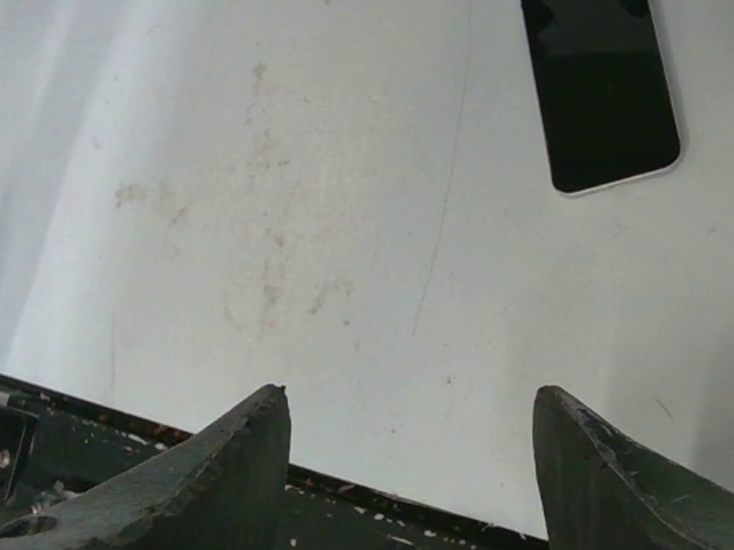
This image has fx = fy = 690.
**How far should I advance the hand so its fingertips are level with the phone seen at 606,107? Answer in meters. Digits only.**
0.251

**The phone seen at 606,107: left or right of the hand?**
right

